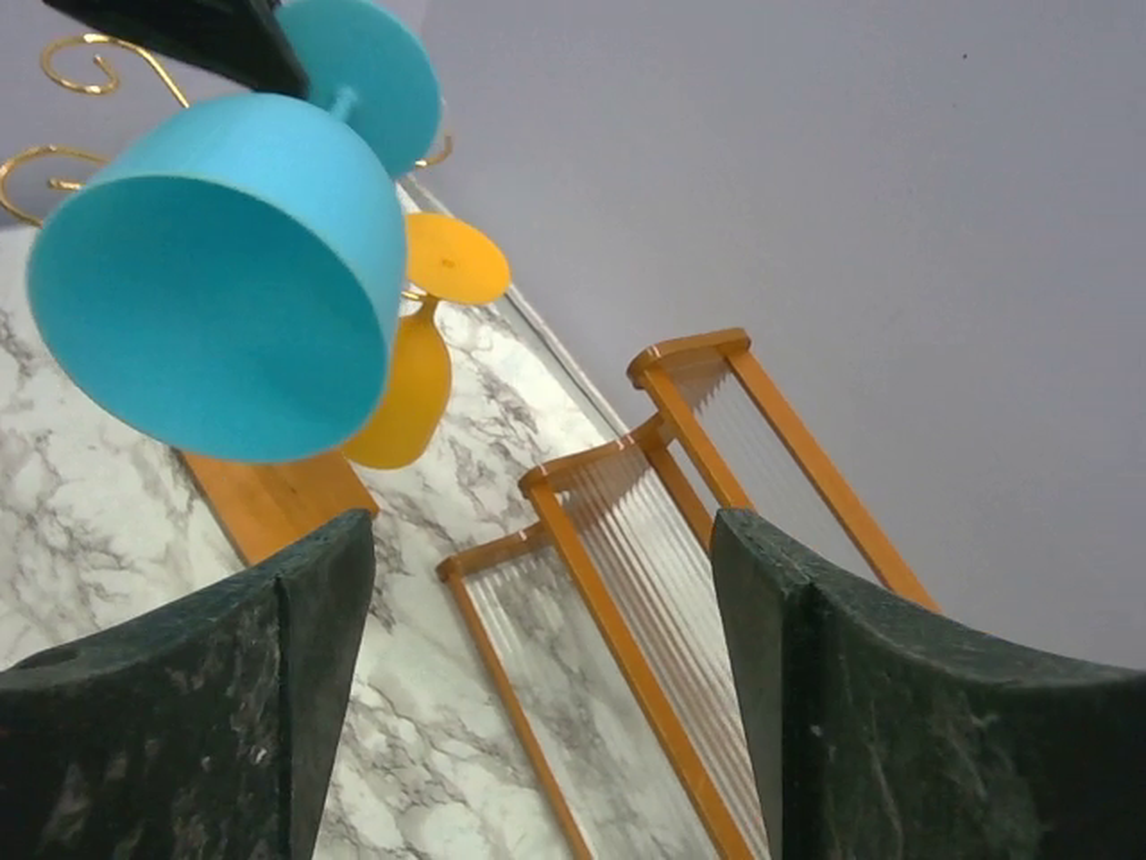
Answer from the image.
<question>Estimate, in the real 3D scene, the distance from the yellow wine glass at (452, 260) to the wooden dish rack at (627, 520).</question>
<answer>Around 40.0 cm, point to point.</answer>
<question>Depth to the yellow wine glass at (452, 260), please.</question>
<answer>41.4 cm or so.</answer>
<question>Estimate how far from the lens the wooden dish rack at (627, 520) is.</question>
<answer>It's about 74.2 cm away.</answer>
